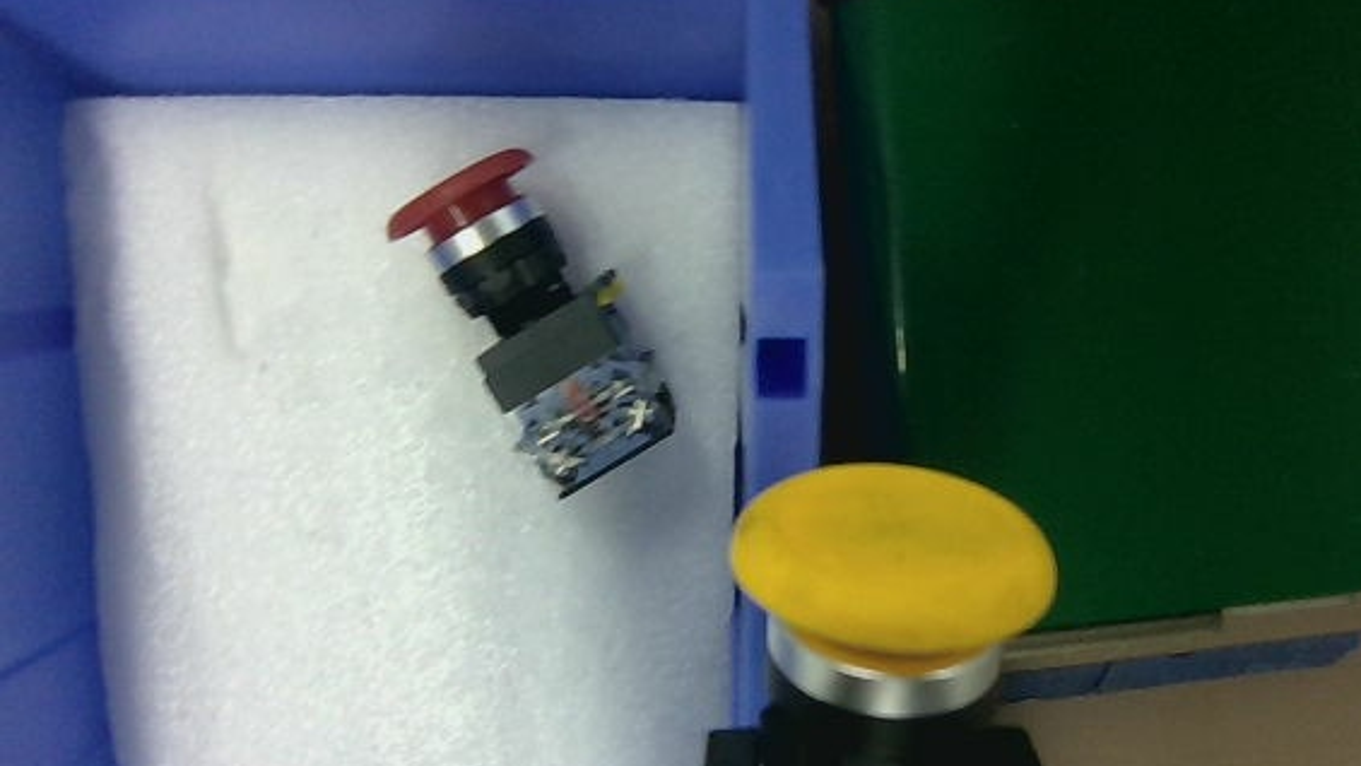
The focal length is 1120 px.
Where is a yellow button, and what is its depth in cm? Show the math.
Location: (892, 564)
Opposite edges: (733, 567), (1053, 567)
Apparent size = 1053 − 733 = 320 px
Physical size ≈ 3.7 cm
Depth = focal length × physical size ÷ apparent size = 1120 × 3.7 ÷ 320 = 12.9 cm
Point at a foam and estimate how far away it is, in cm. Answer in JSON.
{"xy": [415, 685], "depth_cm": 29.4}
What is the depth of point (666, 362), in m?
0.285
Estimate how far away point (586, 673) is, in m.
0.296
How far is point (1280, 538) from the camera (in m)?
0.266
